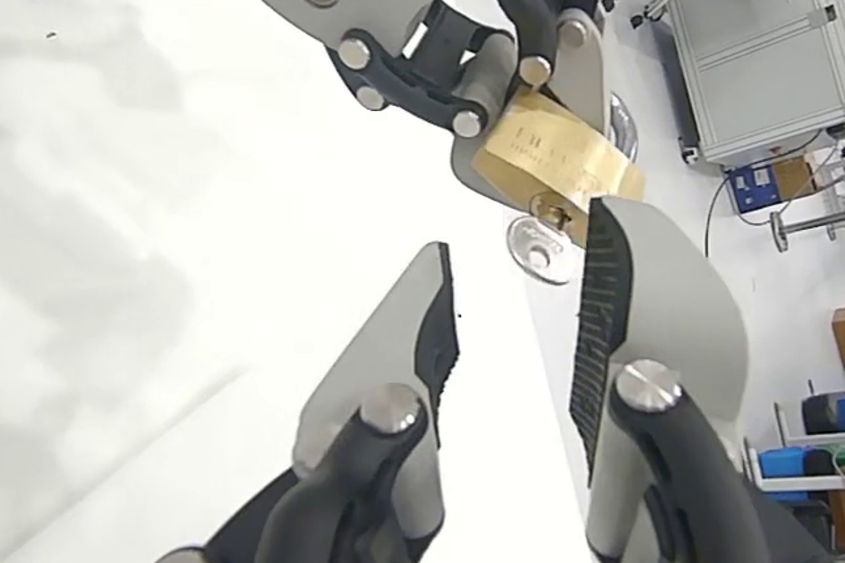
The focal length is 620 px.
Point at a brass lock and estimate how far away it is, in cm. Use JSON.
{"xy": [553, 149], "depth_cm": 16.1}
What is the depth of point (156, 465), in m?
0.289
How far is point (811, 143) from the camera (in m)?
3.336
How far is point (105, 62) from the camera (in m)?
0.312
